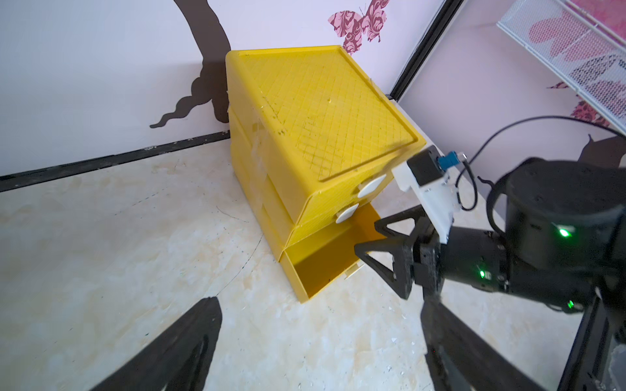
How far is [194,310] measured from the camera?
0.083 meters

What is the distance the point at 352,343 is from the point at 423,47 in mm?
802

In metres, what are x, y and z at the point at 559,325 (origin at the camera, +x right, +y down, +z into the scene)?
(0.526, 0.279, 0.470)

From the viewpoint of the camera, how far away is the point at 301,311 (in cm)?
34.6

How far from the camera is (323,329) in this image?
341mm

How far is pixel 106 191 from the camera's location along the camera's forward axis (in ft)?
1.157

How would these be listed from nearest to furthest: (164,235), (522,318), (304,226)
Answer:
(304,226)
(164,235)
(522,318)

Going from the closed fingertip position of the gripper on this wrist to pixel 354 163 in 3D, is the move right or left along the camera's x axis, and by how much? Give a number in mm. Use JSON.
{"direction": "right", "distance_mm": 41}

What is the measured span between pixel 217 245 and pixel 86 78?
11.62 inches

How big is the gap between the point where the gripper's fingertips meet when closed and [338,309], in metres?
0.303

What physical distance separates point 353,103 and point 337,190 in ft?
0.406

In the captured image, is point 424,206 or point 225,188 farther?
point 225,188

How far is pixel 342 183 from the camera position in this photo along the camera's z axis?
216 mm

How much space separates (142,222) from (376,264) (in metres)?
0.359

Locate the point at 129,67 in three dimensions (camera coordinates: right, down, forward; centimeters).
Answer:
(-28.4, -17.1, 33.4)

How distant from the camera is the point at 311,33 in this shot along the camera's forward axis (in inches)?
18.33

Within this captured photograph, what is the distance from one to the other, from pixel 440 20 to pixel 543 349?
2.630ft

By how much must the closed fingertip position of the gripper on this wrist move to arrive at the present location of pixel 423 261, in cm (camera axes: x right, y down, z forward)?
(11.1, 2.1, 13.0)

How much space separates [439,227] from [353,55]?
501 mm

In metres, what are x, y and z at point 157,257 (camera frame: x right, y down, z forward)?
(-0.237, 0.099, 0.327)

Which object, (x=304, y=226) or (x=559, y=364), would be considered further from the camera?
(x=559, y=364)

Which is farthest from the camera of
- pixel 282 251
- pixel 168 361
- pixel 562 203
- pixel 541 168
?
pixel 282 251

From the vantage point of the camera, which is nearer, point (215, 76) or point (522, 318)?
point (215, 76)

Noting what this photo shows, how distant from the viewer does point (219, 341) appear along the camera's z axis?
29.9 centimetres

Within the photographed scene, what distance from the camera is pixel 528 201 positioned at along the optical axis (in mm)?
163

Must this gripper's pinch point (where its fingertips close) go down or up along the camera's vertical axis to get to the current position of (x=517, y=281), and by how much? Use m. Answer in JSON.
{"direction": "down", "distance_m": 0.029}

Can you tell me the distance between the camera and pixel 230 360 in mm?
293
